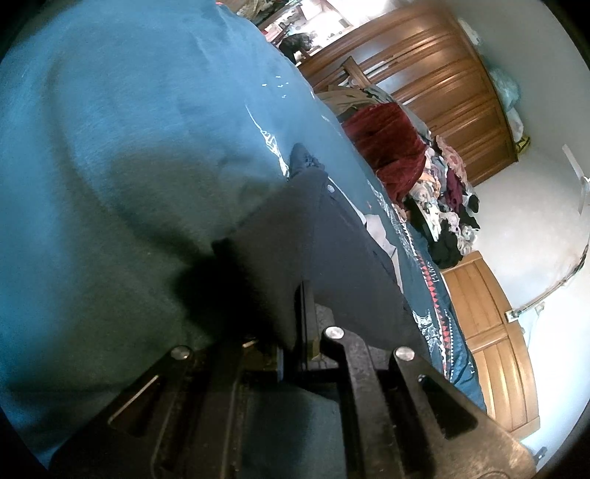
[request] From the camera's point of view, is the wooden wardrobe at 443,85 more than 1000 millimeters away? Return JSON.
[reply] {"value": true}
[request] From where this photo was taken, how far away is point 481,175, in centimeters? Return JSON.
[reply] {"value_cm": 169.1}
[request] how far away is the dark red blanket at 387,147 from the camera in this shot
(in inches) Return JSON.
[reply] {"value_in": 51.8}
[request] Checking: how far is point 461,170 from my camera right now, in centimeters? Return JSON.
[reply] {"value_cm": 147.5}
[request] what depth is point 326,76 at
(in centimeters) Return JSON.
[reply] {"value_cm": 149.1}
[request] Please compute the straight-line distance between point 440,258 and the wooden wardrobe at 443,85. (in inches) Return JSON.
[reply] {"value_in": 59.5}
